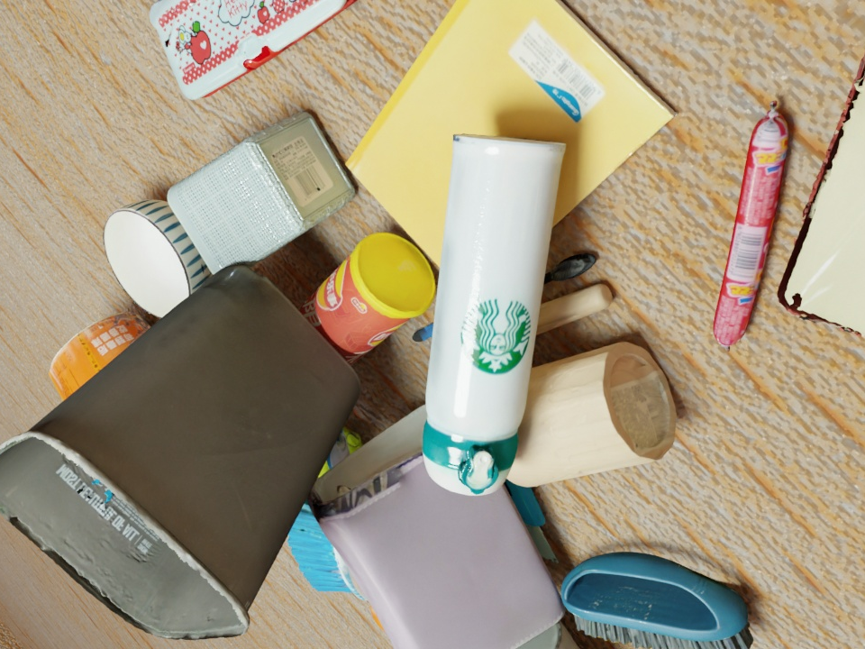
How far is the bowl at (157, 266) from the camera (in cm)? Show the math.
Edge pixels: (121, 208), (181, 302)
Actual size parallel to the image plane ≈ 10.8 cm
Size in pixels = √((181 - 121)² + (302 - 208)²) = 112 px
Focal length ≈ 830 px
Depth = focal length × actual size / size in pixels = 830 × 10.8 / 112 = 80.0 cm
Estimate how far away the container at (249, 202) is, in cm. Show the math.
Edge pixels: (190, 240), (334, 151)
Actual size parallel to the image plane ≈ 13.4 cm
Size in pixels = √((334 - 190)² + (240 - 151)²) = 169 px
Depth = focal length × actual size / size in pixels = 830 × 13.4 / 169 = 65.8 cm
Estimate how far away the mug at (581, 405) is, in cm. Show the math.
Edge pixels: (522, 422), (676, 422)
Actual size parallel to the image plane ≈ 10.6 cm
Size in pixels = 676 - 522 = 154 px
Depth = focal length × actual size / size in pixels = 830 × 10.6 / 154 = 57.1 cm
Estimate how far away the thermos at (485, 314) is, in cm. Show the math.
Edge pixels: (508, 138), (469, 494)
Actual size parallel to the image plane ≈ 22.5 cm
Size in pixels = √((508 - 469)² + (494 - 138)²) = 358 px
Depth = focal length × actual size / size in pixels = 830 × 22.5 / 358 = 52.2 cm
